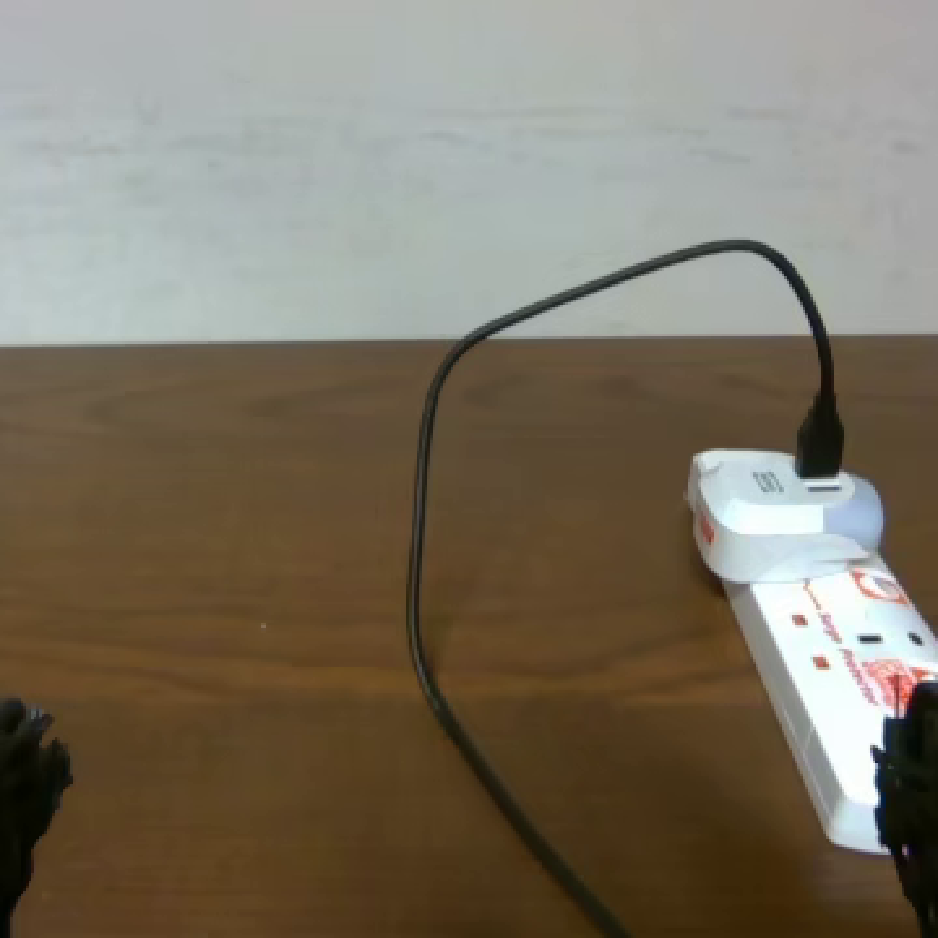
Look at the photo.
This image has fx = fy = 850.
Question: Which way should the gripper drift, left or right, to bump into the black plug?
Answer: right

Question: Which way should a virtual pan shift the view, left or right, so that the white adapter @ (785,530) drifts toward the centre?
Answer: right

